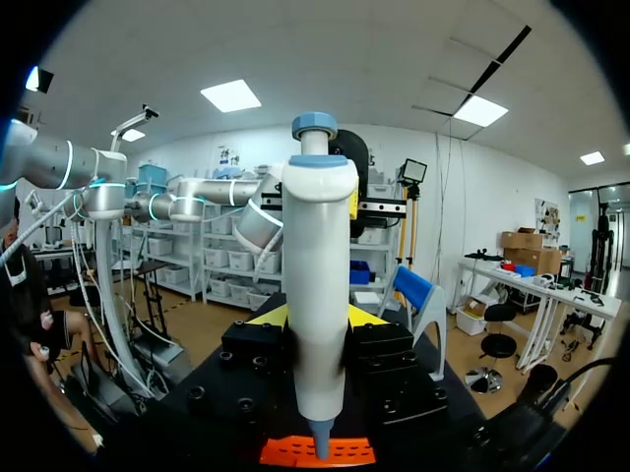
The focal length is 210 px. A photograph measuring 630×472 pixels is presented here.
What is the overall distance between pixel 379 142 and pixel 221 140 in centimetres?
246.7

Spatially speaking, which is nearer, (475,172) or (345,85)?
(345,85)

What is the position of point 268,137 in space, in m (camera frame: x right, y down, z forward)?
(-0.765, -1.395, 2.835)

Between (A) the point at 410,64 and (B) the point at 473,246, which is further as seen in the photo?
(B) the point at 473,246

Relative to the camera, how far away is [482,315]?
163.8 centimetres

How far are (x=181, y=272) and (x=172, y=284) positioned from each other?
249mm

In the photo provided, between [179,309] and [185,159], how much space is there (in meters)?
2.511

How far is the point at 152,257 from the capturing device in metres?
2.535

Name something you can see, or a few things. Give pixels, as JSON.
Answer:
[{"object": "pipette", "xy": [317, 256]}]

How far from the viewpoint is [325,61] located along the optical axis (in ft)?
4.732

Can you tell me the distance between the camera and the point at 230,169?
113.52 inches

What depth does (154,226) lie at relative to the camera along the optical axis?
2.578 meters

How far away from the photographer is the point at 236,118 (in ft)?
8.359

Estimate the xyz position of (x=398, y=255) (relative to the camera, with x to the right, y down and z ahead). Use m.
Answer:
(0.834, 0.265, 2.079)

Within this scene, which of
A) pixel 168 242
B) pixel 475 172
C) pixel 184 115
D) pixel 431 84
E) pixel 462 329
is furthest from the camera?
pixel 168 242

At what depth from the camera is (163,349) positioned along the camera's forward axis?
2.784 ft

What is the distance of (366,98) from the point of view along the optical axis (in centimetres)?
203.4

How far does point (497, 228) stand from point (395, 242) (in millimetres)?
2135
